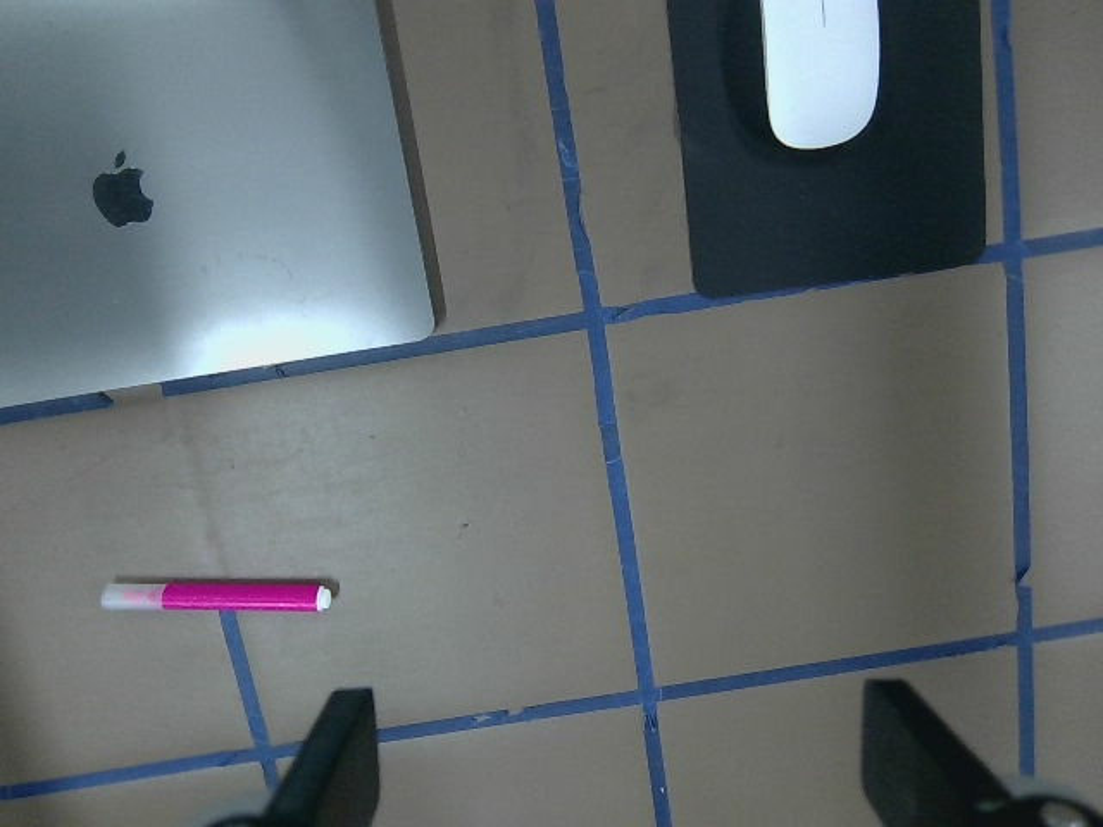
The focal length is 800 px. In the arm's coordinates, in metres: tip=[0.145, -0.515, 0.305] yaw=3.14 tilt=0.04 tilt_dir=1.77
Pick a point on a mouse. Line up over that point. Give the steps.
Mouse: pixel (821, 43)
Spot straight below the gripper: (572, 434)
Offset right in the image ≈ 0.128 m
Offset up in the image ≈ 0.203 m
Image right, in the arm's axes = (cos(yaw), sin(yaw)) = (cos(3.14), sin(3.14)) = (-1.000, 0.002)
Image up, in the arm's axes = (-sin(yaw), cos(yaw)) = (-0.002, -1.000)
Move = offset right * image right + offset up * image up = 0.128 * (-1.000, 0.002) + 0.203 * (-0.002, -1.000) = (-0.128, -0.203) m
New position = tip + move = (0.145, -0.515) + (-0.128, -0.203) = (0.017, -0.718) m
Distance to move = sqrt((-0.128)^2 + (-0.203)^2) = 0.240 m
Lined up before the move (within 0.02 m)? 0.240 >= 0.02, so no
